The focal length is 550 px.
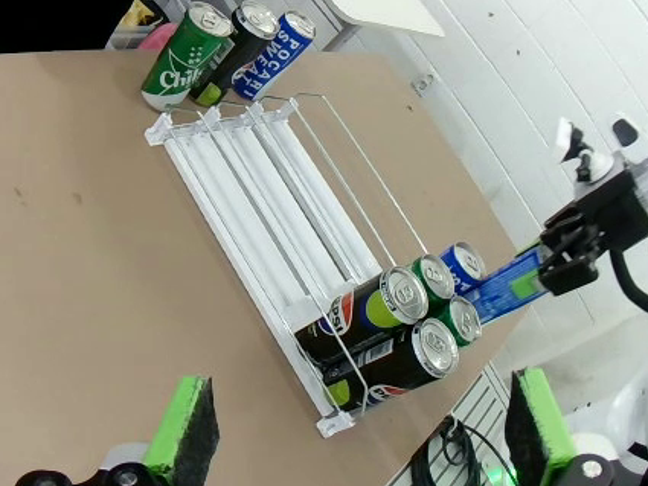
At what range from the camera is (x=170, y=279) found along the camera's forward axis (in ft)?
1.675

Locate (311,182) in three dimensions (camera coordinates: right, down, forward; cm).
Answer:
(-1.5, -7.9, 71.7)

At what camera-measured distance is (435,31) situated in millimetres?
1521

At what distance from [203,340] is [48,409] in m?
0.167

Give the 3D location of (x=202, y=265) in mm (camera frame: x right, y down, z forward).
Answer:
(-122, 23, 544)

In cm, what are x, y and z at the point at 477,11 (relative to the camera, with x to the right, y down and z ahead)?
(59.6, -86.4, 191.1)

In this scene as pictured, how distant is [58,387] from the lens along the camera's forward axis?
0.390 metres

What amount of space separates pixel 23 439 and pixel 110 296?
15.2 cm

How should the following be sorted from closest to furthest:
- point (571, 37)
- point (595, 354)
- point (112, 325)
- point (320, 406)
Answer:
point (112, 325)
point (320, 406)
point (571, 37)
point (595, 354)

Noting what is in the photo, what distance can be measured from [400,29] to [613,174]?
3.243 feet

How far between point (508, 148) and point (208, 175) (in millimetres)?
1646

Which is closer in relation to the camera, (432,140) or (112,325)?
(112,325)

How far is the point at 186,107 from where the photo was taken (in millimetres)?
638

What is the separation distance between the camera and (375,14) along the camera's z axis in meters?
1.285

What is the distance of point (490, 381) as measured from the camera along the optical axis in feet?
3.446

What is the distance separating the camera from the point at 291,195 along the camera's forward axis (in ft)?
2.227

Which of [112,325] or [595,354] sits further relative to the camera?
[595,354]

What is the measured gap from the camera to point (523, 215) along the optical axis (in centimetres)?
201.9

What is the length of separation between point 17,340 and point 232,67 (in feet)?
1.292

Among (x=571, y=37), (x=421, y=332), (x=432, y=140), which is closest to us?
(x=421, y=332)

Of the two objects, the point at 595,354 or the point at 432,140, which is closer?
the point at 432,140

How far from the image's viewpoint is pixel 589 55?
5.586 feet

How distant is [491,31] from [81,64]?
173.1 centimetres
